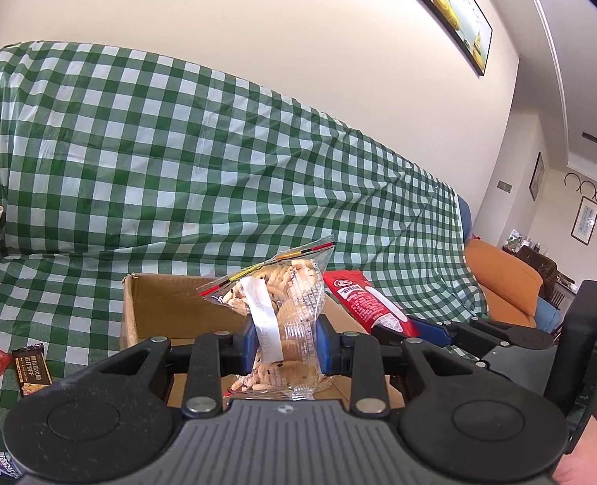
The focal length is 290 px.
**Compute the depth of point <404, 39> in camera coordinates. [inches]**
35in

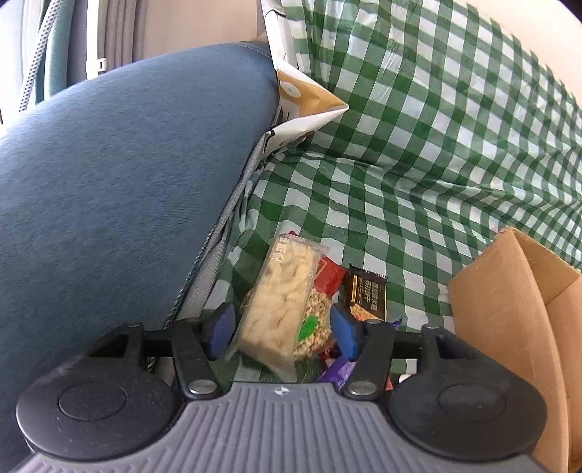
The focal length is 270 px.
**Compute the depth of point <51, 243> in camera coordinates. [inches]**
3in

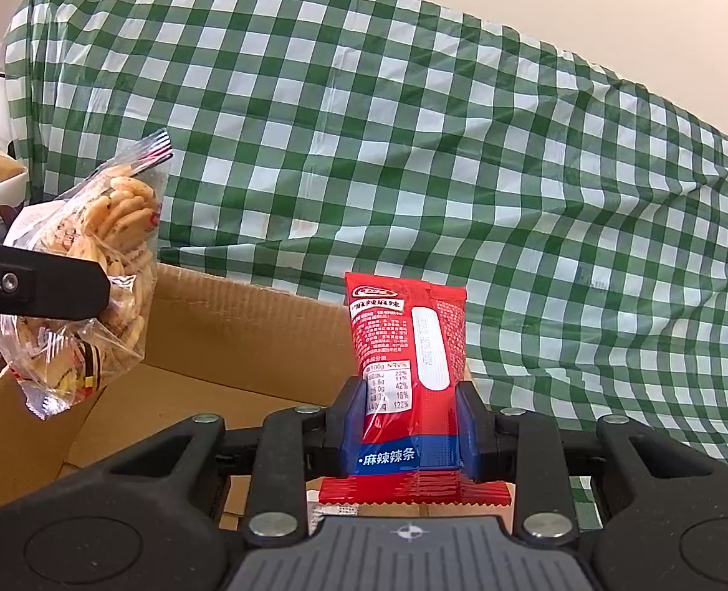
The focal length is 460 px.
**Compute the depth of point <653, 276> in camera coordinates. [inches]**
24in

